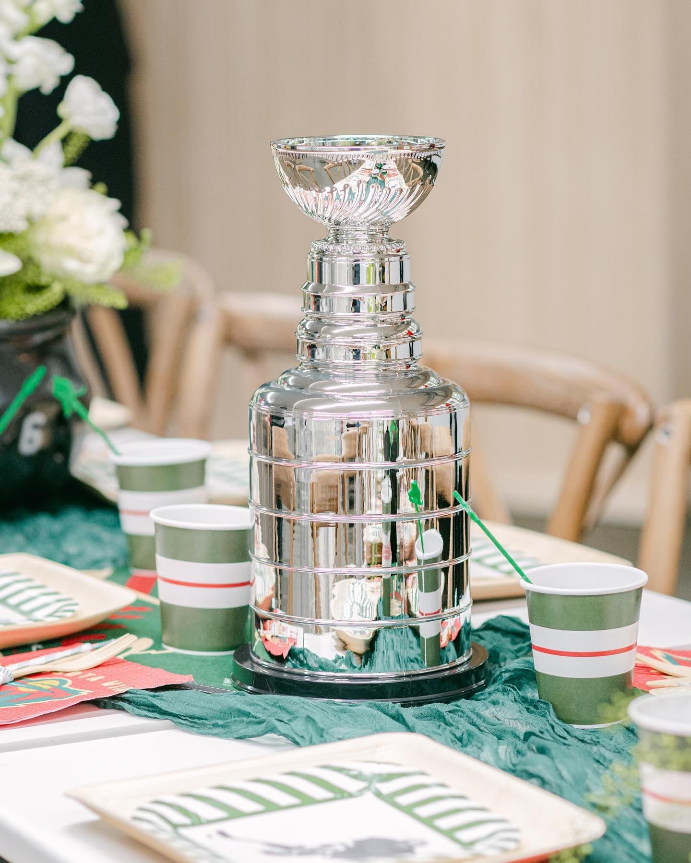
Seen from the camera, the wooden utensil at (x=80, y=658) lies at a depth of 1.36 meters.
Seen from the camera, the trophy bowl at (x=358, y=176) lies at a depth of 1.28 meters.
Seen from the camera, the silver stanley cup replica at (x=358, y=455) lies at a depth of 1.26 meters.
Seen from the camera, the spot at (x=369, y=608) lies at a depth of 1.26 meters.
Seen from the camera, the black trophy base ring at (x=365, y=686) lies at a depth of 1.26 meters.
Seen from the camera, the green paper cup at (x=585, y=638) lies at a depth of 1.21 meters.
